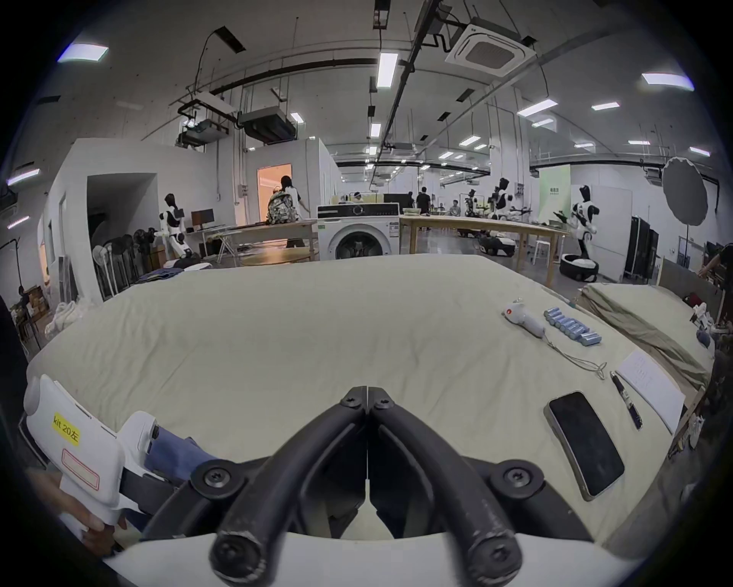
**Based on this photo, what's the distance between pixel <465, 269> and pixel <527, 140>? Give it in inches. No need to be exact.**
about 285 in

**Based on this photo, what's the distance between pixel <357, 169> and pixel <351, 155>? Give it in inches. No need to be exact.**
about 26 in

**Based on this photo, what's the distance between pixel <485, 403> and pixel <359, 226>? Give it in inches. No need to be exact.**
about 55 in

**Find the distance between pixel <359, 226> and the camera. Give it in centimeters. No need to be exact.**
about 149 cm

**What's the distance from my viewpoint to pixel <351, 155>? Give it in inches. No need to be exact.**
about 295 in

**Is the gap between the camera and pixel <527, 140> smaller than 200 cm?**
no

